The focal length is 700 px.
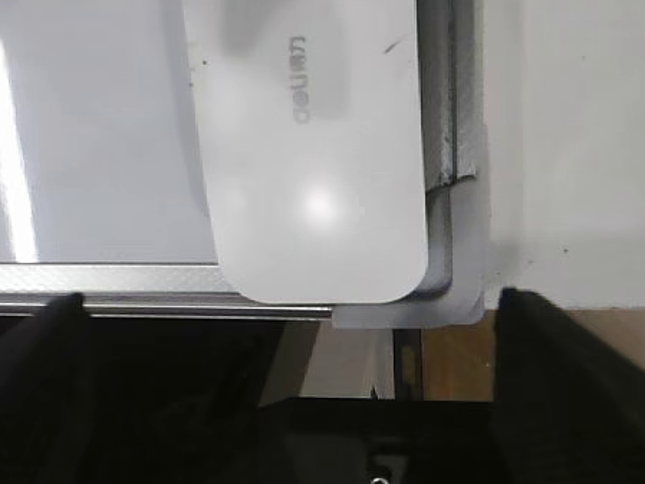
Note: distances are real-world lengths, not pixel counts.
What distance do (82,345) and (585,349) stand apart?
0.076 meters

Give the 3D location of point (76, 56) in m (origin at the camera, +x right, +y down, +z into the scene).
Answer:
(-0.079, -0.060, 0.222)

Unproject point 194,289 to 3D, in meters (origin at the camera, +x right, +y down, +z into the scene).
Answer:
(-0.043, 0.016, 0.239)

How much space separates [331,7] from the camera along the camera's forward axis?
0.175m

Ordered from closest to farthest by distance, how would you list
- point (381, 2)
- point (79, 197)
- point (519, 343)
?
1. point (519, 343)
2. point (381, 2)
3. point (79, 197)

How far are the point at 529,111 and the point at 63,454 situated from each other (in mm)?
166

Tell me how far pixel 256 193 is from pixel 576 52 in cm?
10.4

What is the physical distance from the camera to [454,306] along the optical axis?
0.223 m

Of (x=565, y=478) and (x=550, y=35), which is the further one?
(x=550, y=35)

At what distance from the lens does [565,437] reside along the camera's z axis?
3.86 inches

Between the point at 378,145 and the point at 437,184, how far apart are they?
3.7 cm

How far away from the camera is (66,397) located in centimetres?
10.8

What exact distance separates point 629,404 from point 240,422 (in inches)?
7.92

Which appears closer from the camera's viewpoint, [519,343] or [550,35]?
[519,343]

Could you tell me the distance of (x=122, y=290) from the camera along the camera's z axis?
0.802 feet

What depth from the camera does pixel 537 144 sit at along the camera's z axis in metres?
0.220

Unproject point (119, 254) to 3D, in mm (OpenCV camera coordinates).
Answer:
(-70, 4, 242)

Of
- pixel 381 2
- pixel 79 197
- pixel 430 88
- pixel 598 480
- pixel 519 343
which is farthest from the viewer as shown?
pixel 79 197

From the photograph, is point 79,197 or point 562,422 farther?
point 79,197

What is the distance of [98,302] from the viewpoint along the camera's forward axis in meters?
0.245

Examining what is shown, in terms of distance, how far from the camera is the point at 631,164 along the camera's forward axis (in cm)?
21.8

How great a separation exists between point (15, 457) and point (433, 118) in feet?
0.496

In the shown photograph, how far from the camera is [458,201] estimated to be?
0.212m
